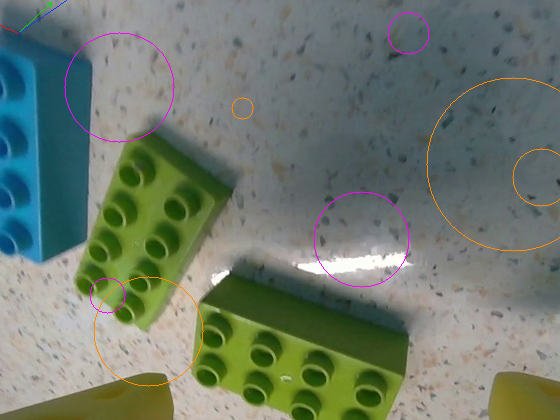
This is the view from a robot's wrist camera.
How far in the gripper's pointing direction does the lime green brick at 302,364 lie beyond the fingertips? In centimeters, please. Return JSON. {"answer_cm": 2.0}
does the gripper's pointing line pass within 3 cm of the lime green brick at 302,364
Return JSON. {"answer": true}
